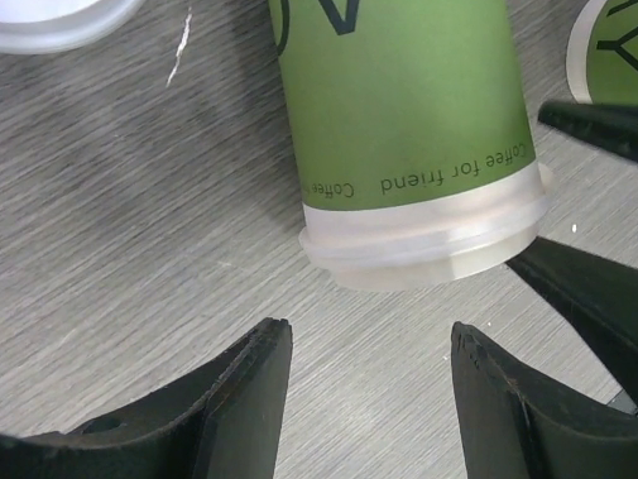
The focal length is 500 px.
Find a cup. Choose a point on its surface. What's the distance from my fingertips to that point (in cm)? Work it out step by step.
Where the fingertips would meet: pixel (369, 330), depth ≈ 14.9 cm
Cup: pixel (417, 158), depth ≈ 13.3 cm
Forward = object depth - fingertip depth = 13.3 - 14.9 = -1.6 cm
Right of the fingertips ≈ 1.3 cm
Down from the fingertips ≈ -4.8 cm
Straight-line distance = √(forward² + right² + down²) = √((-1.6)² + 1.3² + (-4.8)²) = 5.2 cm
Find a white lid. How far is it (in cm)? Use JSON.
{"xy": [34, 8], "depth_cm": 12.5}
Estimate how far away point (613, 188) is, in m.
0.31
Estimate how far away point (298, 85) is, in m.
0.14
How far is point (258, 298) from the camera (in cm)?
20.9
